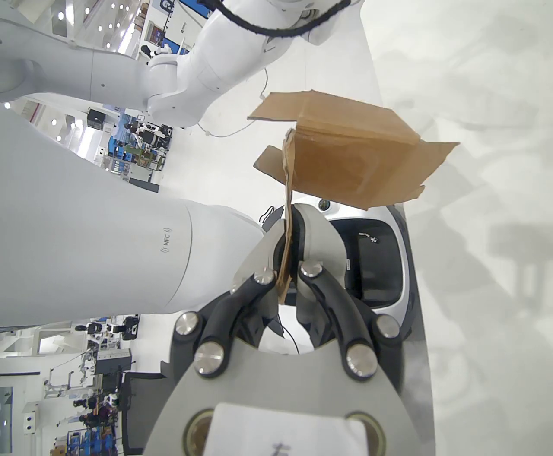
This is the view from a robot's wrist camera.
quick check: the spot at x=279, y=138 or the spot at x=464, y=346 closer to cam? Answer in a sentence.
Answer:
Between the spot at x=279, y=138 and the spot at x=464, y=346, the lens is nearest to the spot at x=464, y=346.
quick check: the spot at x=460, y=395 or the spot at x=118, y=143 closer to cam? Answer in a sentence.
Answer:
Between the spot at x=460, y=395 and the spot at x=118, y=143, the lens is nearest to the spot at x=460, y=395.
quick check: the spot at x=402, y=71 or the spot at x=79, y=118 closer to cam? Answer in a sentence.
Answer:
Between the spot at x=402, y=71 and the spot at x=79, y=118, the lens is nearest to the spot at x=402, y=71.
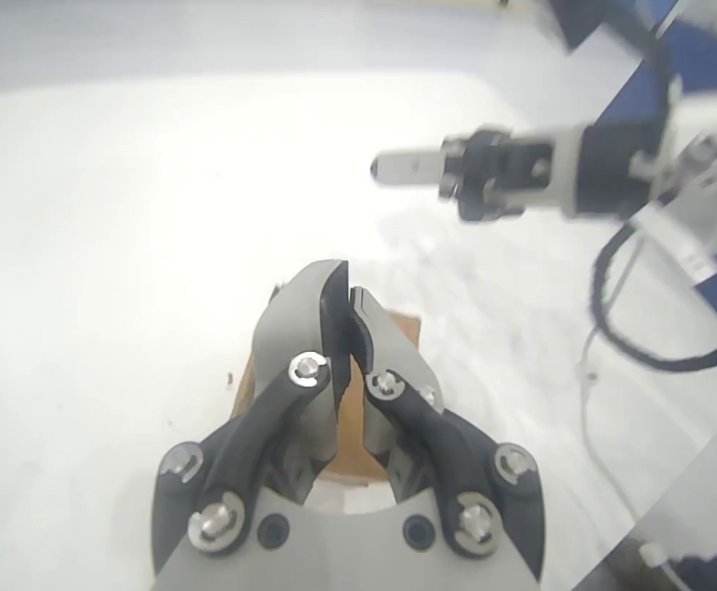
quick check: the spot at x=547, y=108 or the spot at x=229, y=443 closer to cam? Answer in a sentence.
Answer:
Between the spot at x=547, y=108 and the spot at x=229, y=443, the lens is nearest to the spot at x=229, y=443.
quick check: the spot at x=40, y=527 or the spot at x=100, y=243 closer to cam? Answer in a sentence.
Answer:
Between the spot at x=40, y=527 and the spot at x=100, y=243, the lens is nearest to the spot at x=40, y=527.
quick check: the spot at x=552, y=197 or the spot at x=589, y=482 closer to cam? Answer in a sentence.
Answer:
Between the spot at x=552, y=197 and the spot at x=589, y=482, the lens is nearest to the spot at x=552, y=197.
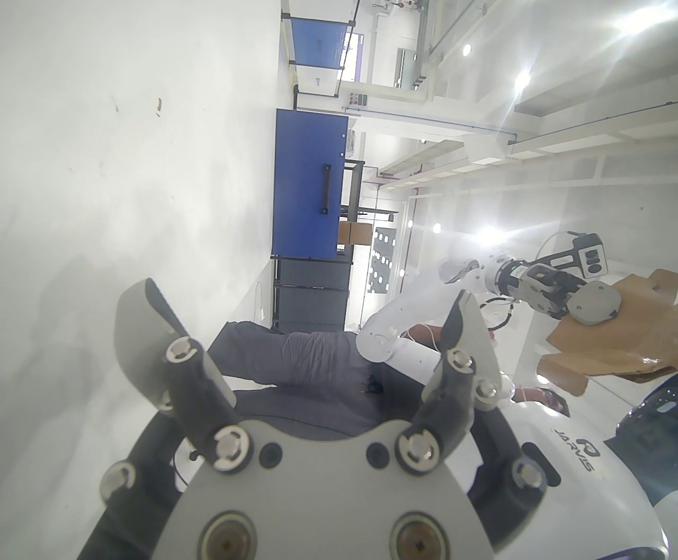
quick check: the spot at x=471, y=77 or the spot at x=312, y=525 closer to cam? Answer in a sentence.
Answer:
Between the spot at x=471, y=77 and the spot at x=312, y=525, the lens is nearest to the spot at x=312, y=525.
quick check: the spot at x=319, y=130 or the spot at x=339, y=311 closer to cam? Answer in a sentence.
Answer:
Between the spot at x=319, y=130 and the spot at x=339, y=311, the lens is nearest to the spot at x=319, y=130.
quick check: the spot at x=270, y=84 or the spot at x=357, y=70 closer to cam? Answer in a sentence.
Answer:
Between the spot at x=270, y=84 and the spot at x=357, y=70, the lens is nearest to the spot at x=270, y=84.
